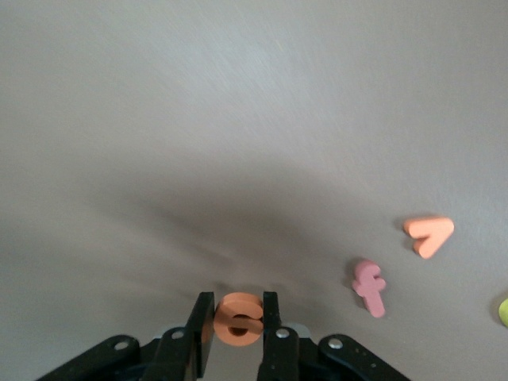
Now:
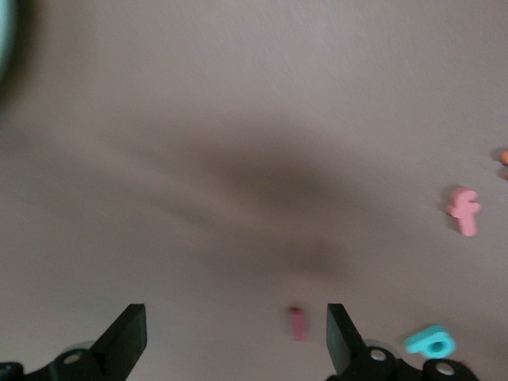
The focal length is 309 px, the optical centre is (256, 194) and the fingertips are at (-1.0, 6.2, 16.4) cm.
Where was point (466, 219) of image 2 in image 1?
[373, 298]
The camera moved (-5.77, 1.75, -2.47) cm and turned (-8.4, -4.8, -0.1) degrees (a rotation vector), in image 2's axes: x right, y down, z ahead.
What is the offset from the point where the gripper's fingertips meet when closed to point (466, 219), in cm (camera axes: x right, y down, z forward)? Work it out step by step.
Match in image 1: (373, 298)
Lens distortion: small
With the camera's turn undone = (373, 298) rotated by (8.4, 4.8, 0.1) degrees = (398, 253)
Disparity in x = 398 - 466 = -68 px
Pixels from centre = 398 - 256 = 142 px
Depth = (focal length * move right - pixels from centre * move ahead) / disparity = (309 * (-5.77) - 142 * (-2.47)) / (-68) = (-1782.93 - (-350.74)) / (-68) = -1432.19 / (-68) = 21.1 cm
Right of the camera ~ 14.6 cm
Down from the camera ~ 1.8 cm
From the fingertips = (right, down, depth) - fingertips = (14.6, 1.8, 21.1) - (-1.0, 6.2, 16.4) = (15.6, -4.4, 4.7) cm
Between the fingers? no
